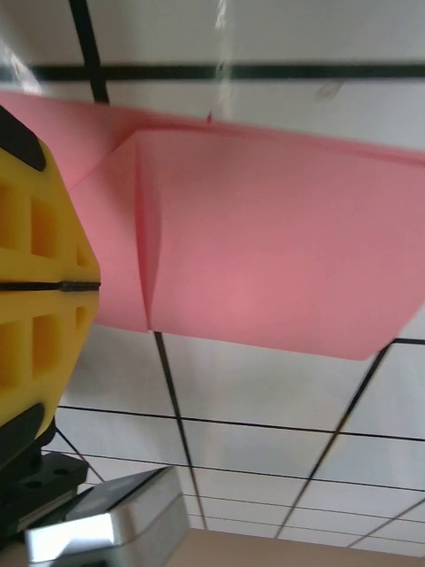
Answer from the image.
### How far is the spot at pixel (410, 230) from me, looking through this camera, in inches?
approx. 4.2 inches

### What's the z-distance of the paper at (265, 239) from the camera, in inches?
approx. 4.5 inches

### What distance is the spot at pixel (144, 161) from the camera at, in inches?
approx. 3.9 inches

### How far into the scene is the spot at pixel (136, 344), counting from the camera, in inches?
approx. 6.7 inches

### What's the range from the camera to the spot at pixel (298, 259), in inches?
approx. 4.7 inches

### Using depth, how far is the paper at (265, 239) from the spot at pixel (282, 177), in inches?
approx. 0.9 inches

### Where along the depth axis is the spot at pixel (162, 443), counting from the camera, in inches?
approx. 10.4 inches

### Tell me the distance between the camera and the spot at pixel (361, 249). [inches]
approx. 4.5 inches

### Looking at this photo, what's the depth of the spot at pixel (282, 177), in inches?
approx. 3.9 inches

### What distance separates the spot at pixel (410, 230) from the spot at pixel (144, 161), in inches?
approx. 3.2 inches

